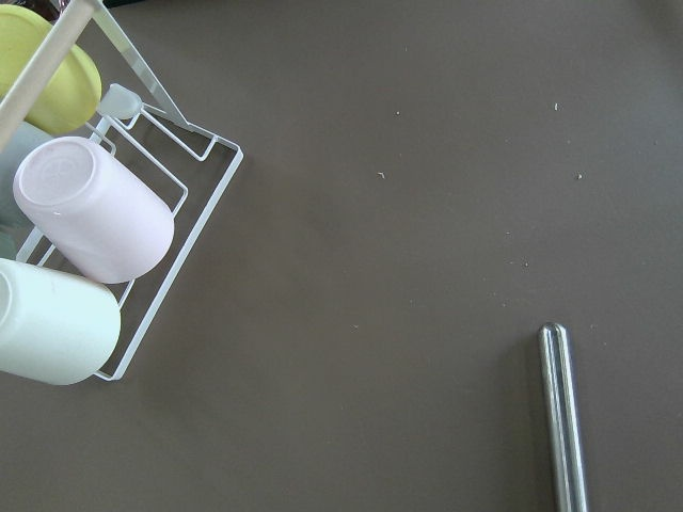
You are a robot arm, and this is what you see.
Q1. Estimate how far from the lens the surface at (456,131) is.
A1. 457 mm

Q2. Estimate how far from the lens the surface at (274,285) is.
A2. 430 mm

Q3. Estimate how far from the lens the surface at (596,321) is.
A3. 418 mm

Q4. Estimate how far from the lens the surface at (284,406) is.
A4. 407 mm

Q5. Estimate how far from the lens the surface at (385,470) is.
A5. 395 mm

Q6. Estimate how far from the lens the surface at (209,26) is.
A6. 487 mm

